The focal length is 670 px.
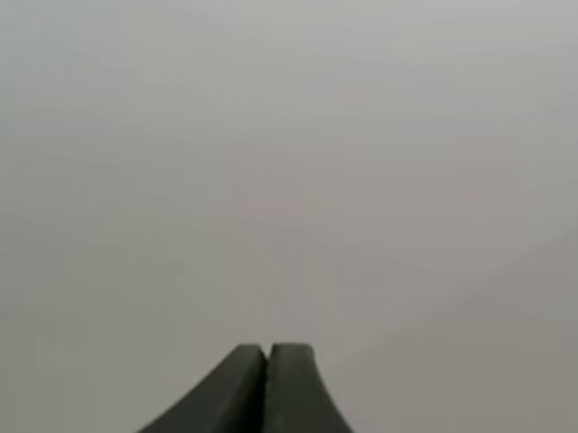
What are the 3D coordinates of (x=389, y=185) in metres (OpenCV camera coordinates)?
(0.062, -0.019, 0.408)

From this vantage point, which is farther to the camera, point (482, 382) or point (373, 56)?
point (482, 382)

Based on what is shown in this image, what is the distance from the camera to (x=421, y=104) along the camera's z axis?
1.302 ft

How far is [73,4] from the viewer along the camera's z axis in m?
0.392

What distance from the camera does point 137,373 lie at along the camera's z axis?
0.440 m

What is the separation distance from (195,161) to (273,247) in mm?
71

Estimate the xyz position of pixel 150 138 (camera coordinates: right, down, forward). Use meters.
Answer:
(-0.082, -0.047, 0.406)

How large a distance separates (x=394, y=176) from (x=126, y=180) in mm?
162

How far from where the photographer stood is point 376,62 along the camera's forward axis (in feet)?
1.287

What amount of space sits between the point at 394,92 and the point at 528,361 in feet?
0.647

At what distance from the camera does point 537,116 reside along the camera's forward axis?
396mm

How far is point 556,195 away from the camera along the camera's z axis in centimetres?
40.6

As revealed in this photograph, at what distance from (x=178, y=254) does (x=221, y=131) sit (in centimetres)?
8.1

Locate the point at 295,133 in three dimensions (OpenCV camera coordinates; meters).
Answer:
(0.005, -0.050, 0.403)

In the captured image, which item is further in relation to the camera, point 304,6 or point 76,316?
point 76,316

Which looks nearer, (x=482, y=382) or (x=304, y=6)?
(x=304, y=6)

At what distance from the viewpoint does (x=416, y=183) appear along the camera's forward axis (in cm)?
40.8

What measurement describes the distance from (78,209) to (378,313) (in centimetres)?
19.6

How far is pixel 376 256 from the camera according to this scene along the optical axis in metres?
0.419

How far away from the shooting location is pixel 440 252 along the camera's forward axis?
41.7 cm

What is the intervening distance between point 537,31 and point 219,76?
191mm
